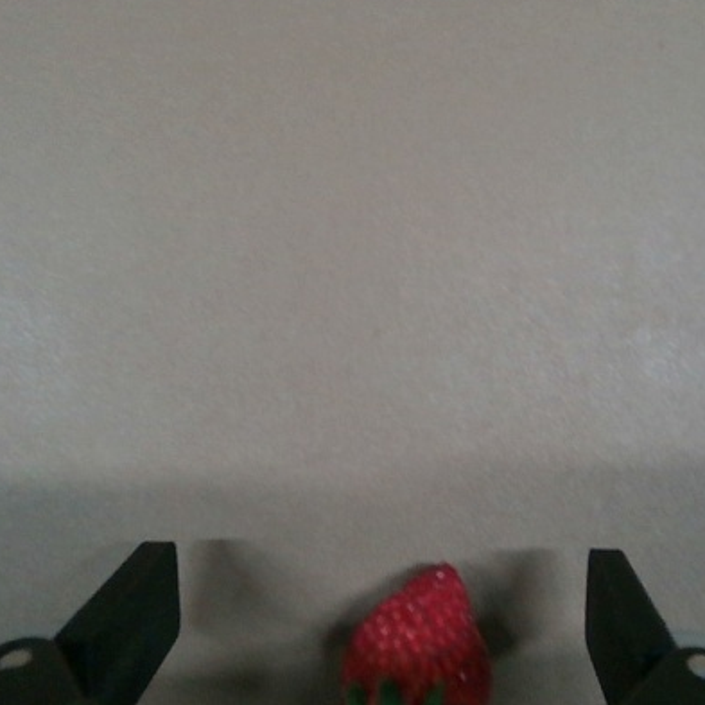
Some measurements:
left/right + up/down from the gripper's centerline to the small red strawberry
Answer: Right 0.008 m and down 0.002 m.
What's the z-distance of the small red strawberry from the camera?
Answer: 0.134 m.
